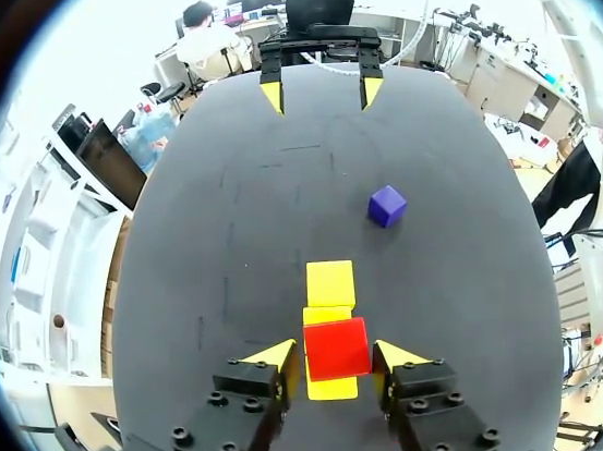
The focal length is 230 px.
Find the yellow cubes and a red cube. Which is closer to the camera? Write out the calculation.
Yellow cubes: at (330, 284), depth ≈ 14.8 cm
Red cube: at (336, 349), depth ≈ 10.9 cm
Depths: 10.9 < 14.8
Closer to the camera: red cube
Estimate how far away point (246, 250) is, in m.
0.257
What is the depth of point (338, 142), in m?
0.320
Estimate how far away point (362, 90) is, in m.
0.196
